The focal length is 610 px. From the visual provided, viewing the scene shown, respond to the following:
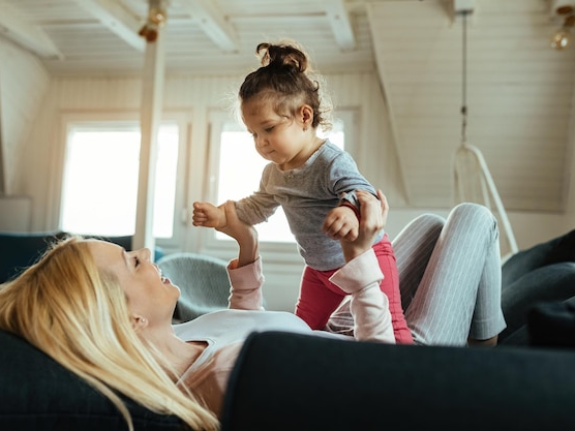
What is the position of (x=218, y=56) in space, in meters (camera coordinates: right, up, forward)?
(-0.58, 1.35, 5.14)

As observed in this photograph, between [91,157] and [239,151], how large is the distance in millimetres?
1467

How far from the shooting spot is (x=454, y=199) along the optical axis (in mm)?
4047

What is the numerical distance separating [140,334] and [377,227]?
1.58 ft

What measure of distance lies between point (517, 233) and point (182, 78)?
3129 mm

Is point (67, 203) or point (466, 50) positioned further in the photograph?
point (67, 203)

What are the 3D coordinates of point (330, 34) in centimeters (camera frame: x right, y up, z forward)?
(33, 138, 464)

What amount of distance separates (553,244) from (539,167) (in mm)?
2351

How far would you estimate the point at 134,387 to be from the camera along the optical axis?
84 cm

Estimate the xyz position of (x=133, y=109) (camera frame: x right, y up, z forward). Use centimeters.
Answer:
(-140, 97, 552)

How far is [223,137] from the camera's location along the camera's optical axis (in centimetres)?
534

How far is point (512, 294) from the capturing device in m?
2.22

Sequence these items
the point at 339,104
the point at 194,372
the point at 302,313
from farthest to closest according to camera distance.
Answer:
the point at 339,104, the point at 302,313, the point at 194,372

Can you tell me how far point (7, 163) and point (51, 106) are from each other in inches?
26.3

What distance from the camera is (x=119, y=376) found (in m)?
0.85

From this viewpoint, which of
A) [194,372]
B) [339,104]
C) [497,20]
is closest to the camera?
[194,372]

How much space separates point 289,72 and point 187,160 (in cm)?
392

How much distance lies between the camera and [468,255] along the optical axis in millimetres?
1476

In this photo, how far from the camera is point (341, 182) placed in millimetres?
1392

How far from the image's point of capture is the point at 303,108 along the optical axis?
1.53m

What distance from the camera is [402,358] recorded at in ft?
1.94

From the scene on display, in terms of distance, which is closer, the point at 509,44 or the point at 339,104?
the point at 509,44
